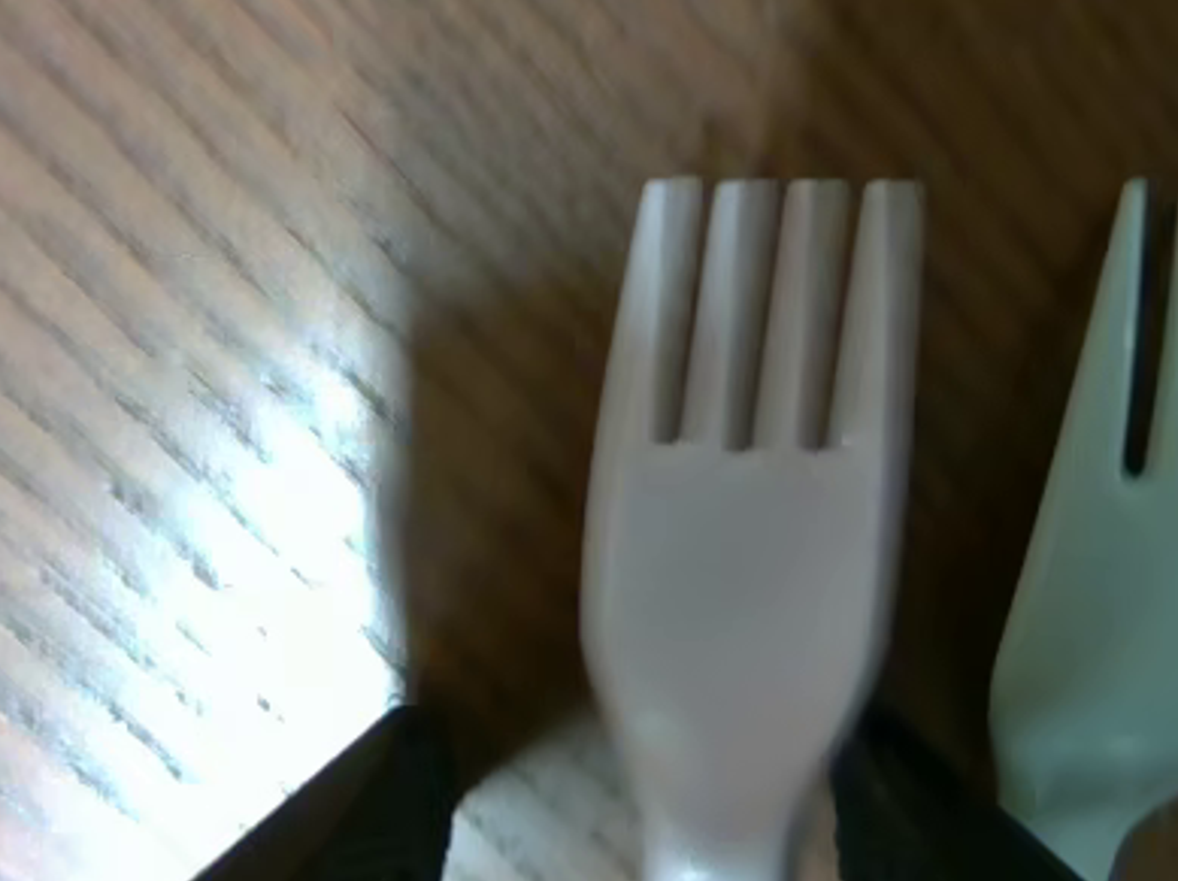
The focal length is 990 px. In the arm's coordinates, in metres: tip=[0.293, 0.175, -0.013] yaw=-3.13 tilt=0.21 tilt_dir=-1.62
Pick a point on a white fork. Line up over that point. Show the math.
White fork: at (749, 473)
Spot straight below the gripper: (622, 758)
Offset right in the image ≈ 0.009 m
Offset up in the image ≈ 0.032 m
Image right, in the arm's axes = (cos(yaw), sin(yaw)) = (cos(-3.13), sin(-3.13)) = (-1.000, -0.012)
Image up, in the arm's axes = (-sin(yaw), cos(yaw)) = (0.012, -1.000)
Move = offset right * image right + offset up * image up = 0.009 * (-1.000, -0.012) + 0.032 * (0.012, -1.000) = (-0.009, -0.032) m
Goal = tip + move = (0.293, 0.175) + (-0.009, -0.032) = (0.284, 0.143) m
Distance to move = sqrt((-0.009)^2 + (-0.032)^2) = 0.033 m
Lined up before the move (within 0.02 m)? 0.033 >= 0.02, so no
